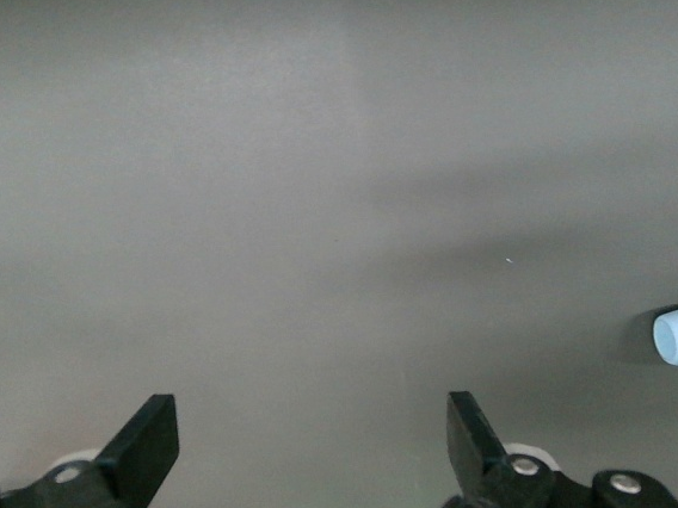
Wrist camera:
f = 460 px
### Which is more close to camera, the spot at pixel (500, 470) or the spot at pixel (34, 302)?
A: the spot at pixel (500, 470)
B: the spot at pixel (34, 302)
A

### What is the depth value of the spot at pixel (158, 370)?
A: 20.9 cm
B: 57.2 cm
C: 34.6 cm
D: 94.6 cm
B

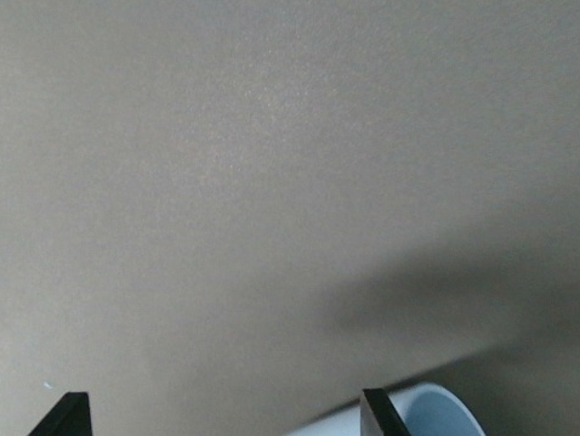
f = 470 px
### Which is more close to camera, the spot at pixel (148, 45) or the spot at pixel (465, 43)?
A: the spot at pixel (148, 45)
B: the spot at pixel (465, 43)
B

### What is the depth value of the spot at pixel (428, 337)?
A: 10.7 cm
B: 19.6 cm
B

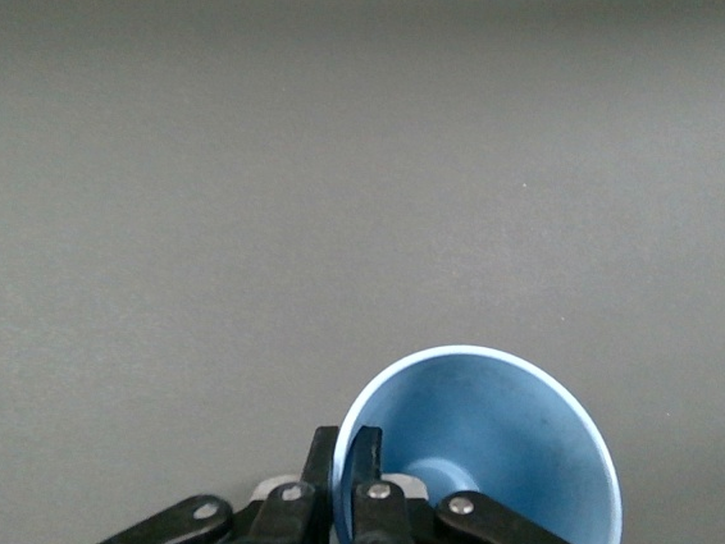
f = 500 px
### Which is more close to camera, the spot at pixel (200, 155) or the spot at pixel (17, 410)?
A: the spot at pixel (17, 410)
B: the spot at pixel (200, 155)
A

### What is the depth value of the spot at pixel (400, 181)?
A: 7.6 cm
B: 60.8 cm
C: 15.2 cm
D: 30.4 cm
D

